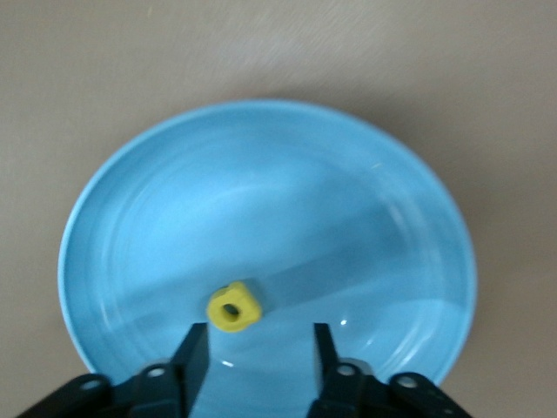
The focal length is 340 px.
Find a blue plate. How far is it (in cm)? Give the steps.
Pixel: (289, 198)
Edges: (59, 259), (473, 259)
Size in pixels = 473 - 59 = 414 px
Actual size ~ 18.7 cm
Distance = focal length * actual size / size in pixels = 340 * 18.7 / 414 = 15.4 cm
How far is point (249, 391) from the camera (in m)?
0.195
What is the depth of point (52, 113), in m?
0.155
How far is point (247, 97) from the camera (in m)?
0.151
